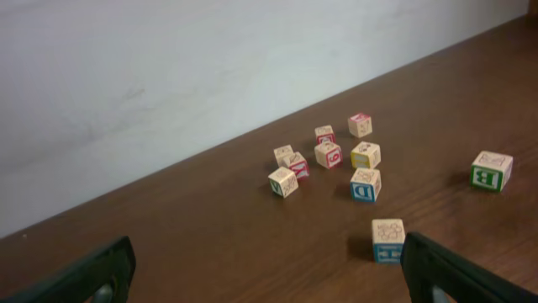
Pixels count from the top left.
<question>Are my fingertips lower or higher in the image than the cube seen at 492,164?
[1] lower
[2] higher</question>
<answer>1</answer>
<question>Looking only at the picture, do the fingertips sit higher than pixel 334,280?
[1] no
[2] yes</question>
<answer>2</answer>
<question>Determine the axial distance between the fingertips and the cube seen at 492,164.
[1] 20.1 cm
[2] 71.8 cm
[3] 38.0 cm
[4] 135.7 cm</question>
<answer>1</answer>
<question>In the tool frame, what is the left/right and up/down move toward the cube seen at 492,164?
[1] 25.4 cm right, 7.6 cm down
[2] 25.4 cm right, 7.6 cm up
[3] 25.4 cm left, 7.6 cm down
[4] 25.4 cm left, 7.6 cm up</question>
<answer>1</answer>
